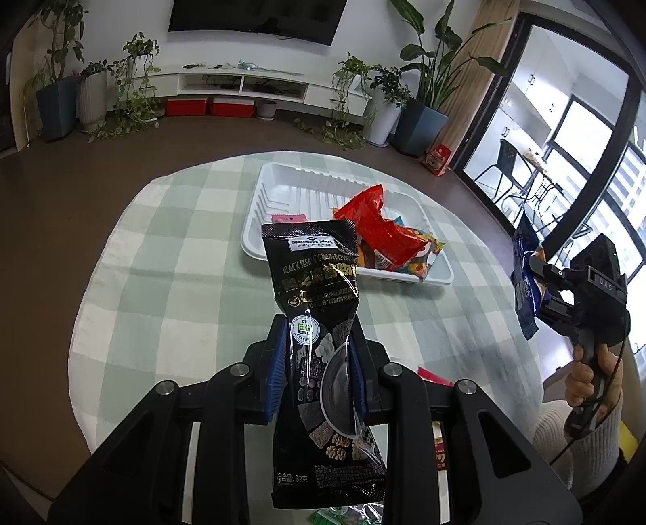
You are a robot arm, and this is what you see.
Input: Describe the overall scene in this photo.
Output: A round table with a checked cloth stands in a bright room, holding a white plastic tray with colourful packets. A black gripper in the foreground holds a black packet, and another handheld gripper holds a blue packet at the right. Potted plants and a low white cabinet line the wall behind, with large glass doors to the right.
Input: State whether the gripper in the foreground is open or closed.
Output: The foreground gripper is closed around a black packet.
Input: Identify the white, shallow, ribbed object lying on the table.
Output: It is a white plastic tray or basket with some packets in it.
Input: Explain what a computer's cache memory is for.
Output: Cache memory keeps frequently used data close to the processor so it can be accessed faster.
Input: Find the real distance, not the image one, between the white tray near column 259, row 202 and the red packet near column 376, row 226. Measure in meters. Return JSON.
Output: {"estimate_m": 0.150}
